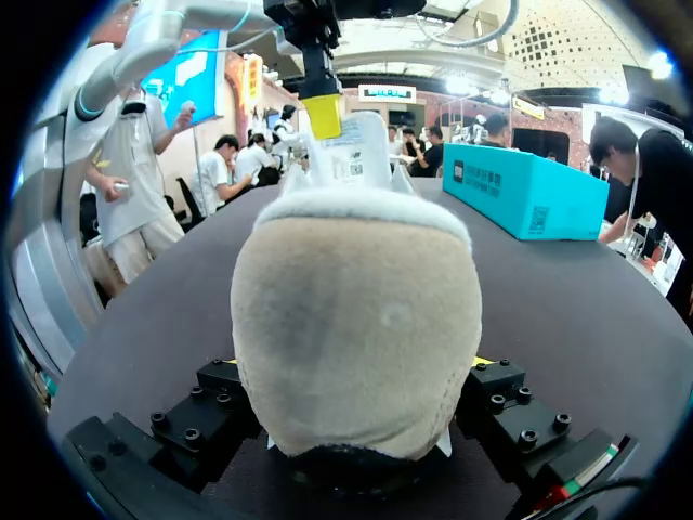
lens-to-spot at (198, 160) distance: 44.4 inches
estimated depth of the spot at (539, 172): 9.6 inches
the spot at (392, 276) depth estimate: 1.9 inches
